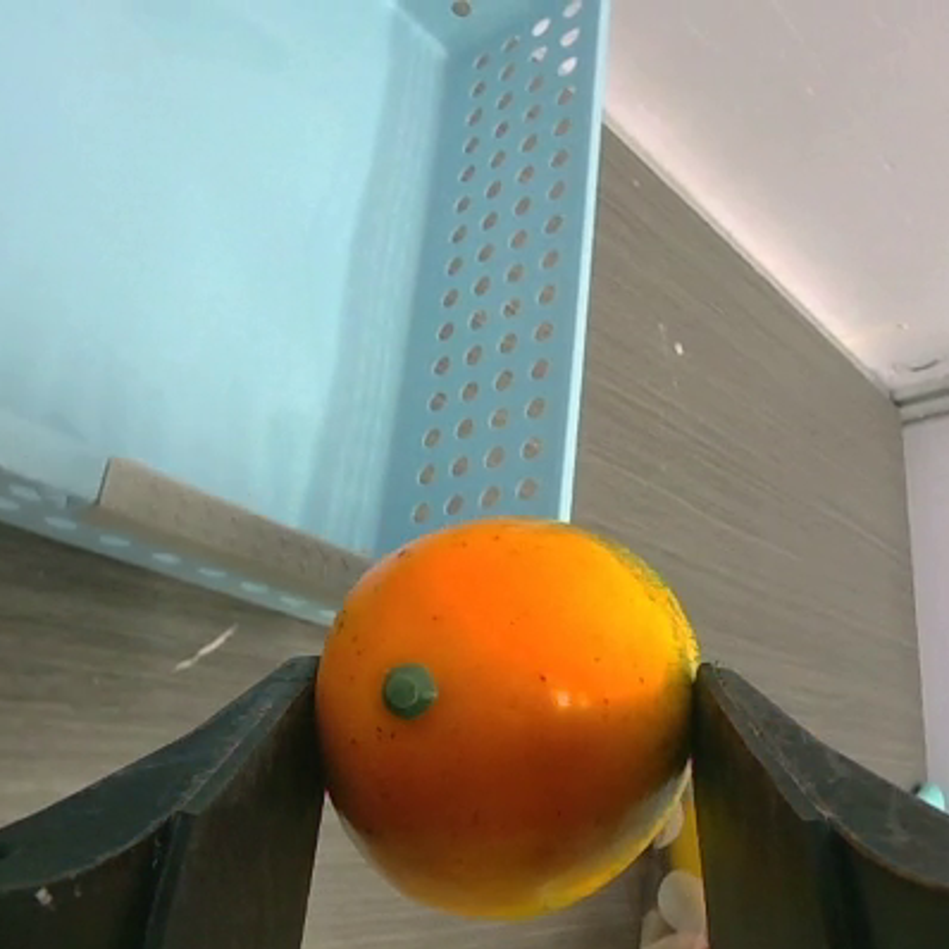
- If this photo were printed as a transparency, would the basket at (132, 263) appear on the left or right when viewed face-down?
- Right.
- Would turning the camera left reduce the error in centring the basket at (132, 263)?
- Yes.
